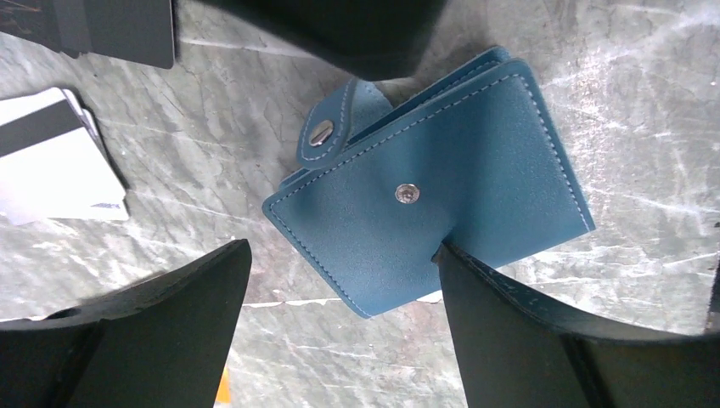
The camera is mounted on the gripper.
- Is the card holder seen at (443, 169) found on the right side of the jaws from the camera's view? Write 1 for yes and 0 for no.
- 1
